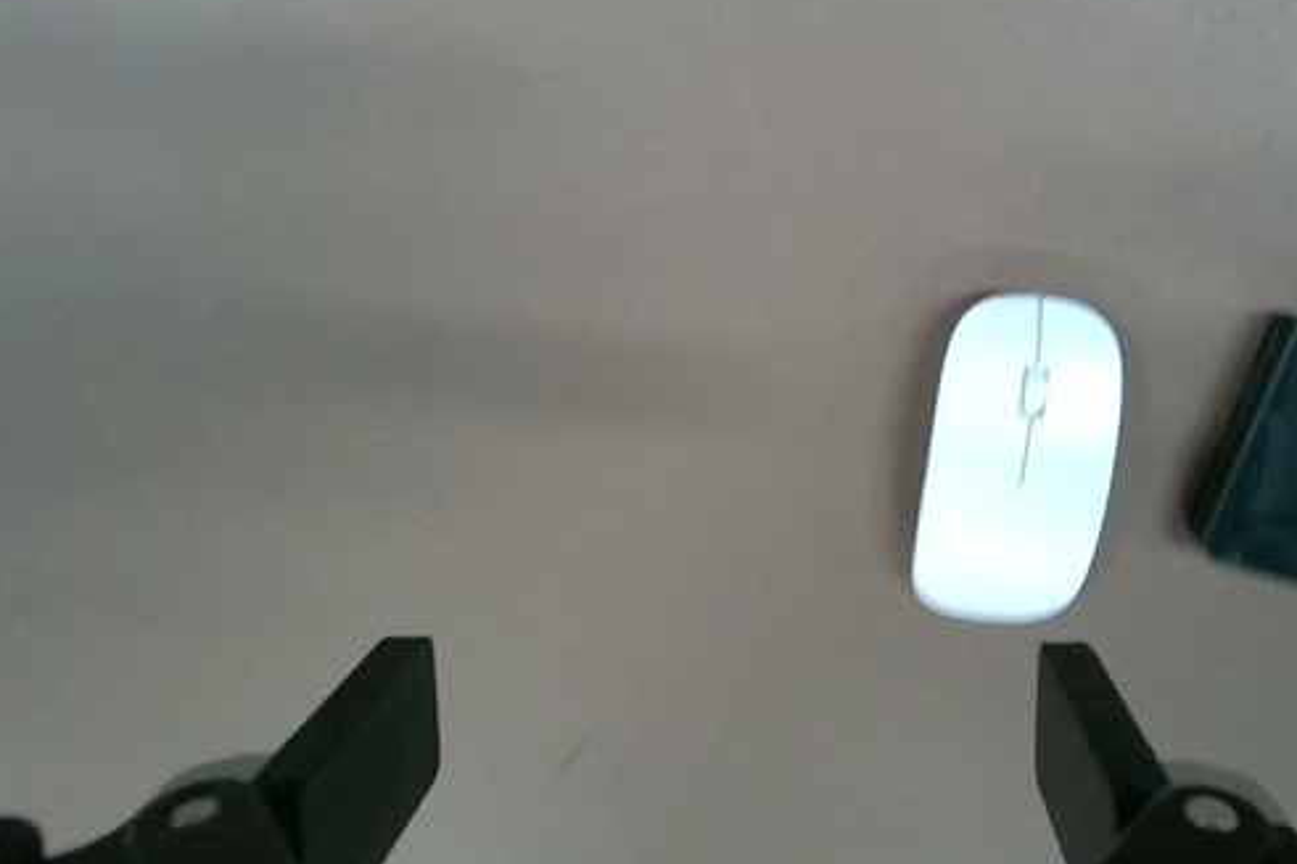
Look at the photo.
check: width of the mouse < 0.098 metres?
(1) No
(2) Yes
2
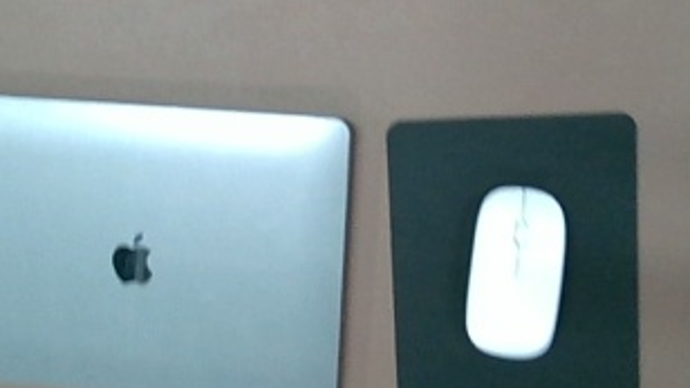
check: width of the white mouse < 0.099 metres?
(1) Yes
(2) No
1
